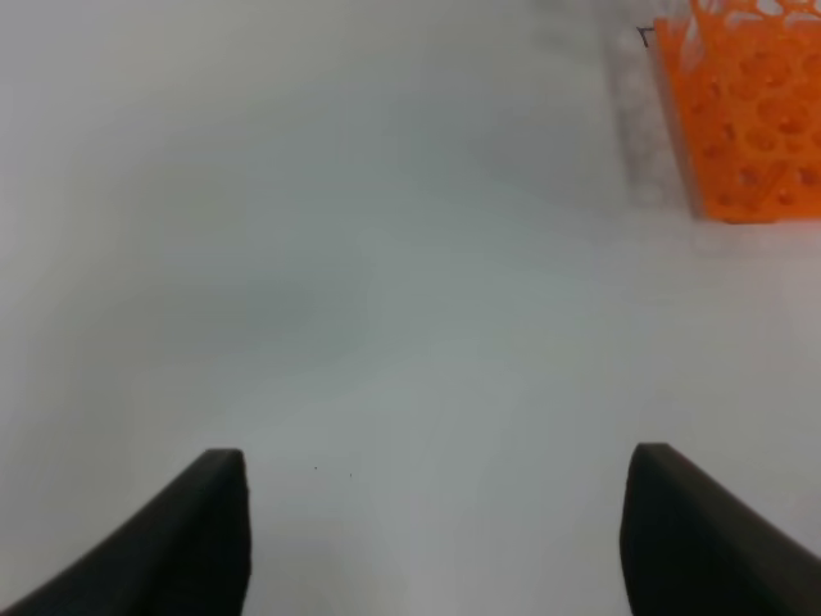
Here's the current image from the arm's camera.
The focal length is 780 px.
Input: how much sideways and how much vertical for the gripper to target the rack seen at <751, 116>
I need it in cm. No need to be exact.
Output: 18 cm to the right, 1 cm up
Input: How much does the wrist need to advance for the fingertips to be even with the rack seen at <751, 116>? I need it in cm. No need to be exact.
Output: 33 cm
